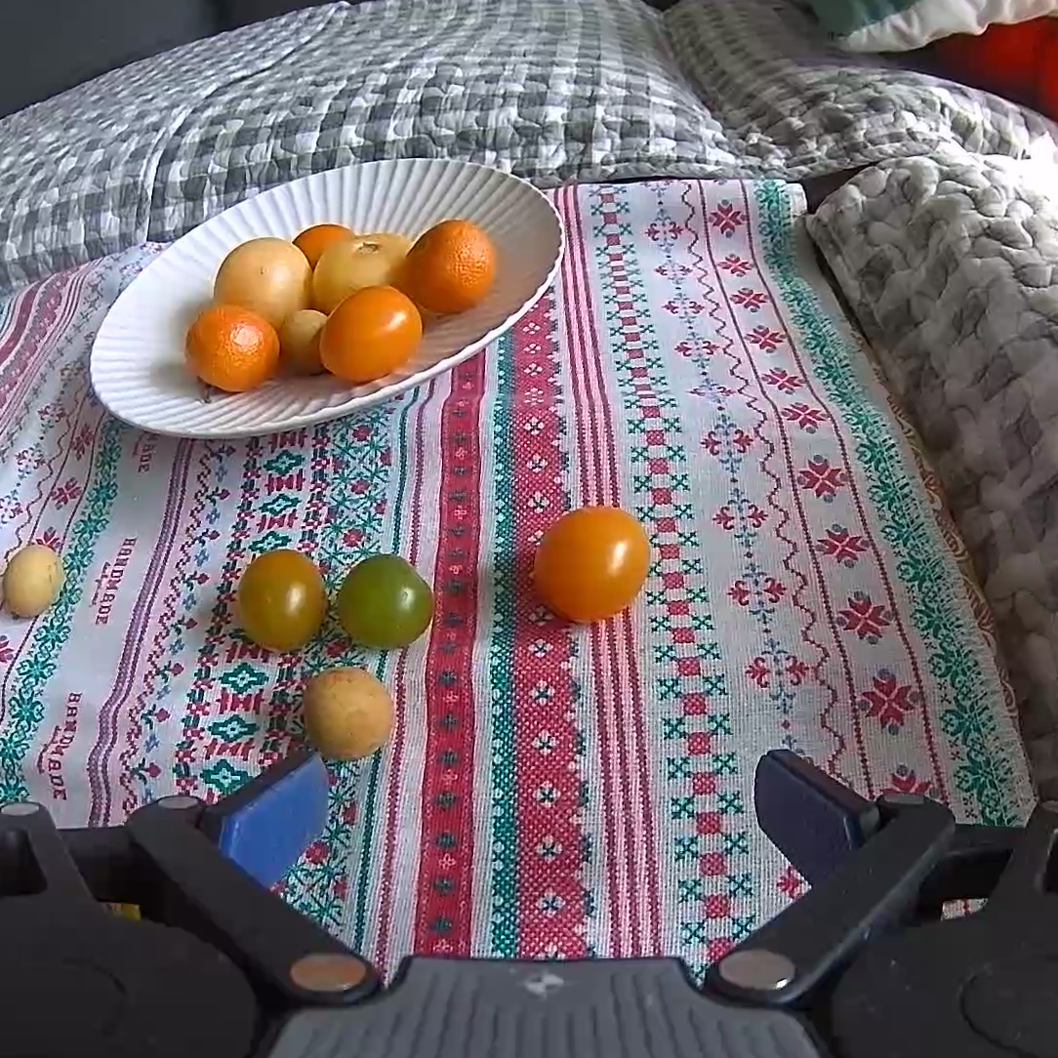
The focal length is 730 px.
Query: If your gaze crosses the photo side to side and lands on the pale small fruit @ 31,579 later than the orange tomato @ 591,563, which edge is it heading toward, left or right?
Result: left
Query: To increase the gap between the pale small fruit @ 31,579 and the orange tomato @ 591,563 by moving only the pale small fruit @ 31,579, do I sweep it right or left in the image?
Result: left
